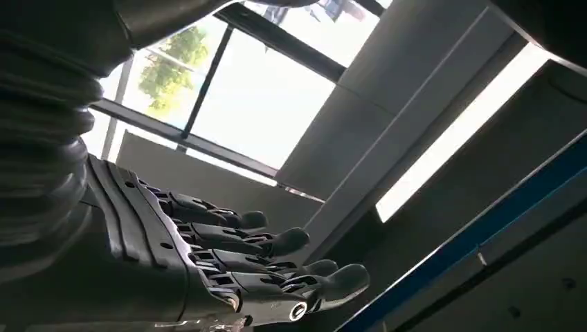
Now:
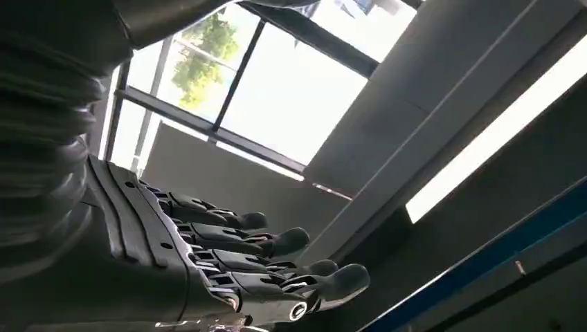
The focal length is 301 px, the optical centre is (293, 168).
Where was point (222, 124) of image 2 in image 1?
[192, 131]
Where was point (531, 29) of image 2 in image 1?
[484, 35]
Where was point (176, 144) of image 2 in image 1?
[143, 153]
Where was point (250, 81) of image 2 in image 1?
[220, 86]
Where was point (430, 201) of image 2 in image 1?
[398, 201]
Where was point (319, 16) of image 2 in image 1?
[288, 23]
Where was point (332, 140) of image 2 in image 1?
[304, 144]
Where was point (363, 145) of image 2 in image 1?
[334, 148]
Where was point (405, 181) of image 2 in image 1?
[376, 181]
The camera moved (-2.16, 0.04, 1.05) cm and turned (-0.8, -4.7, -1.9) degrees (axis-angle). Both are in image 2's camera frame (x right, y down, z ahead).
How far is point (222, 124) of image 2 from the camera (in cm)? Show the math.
In image 1: (192, 131)
Lens distortion: small
With the camera's turn undone = (192, 131) rotated by (0.8, 4.7, 1.9) degrees = (220, 125)
Disparity in x = 220 - 222 = -2 px, too small to triangulate
Estimated depth ~ 290.0 cm
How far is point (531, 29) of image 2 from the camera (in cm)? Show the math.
In image 1: (484, 35)
Lens distortion: small
With the camera's turn undone = (484, 35) rotated by (0.8, 4.7, 1.9) degrees = (527, 29)
Disparity in x = 527 - 531 = -4 px, too small to triangulate
Estimated depth ~ 208.2 cm
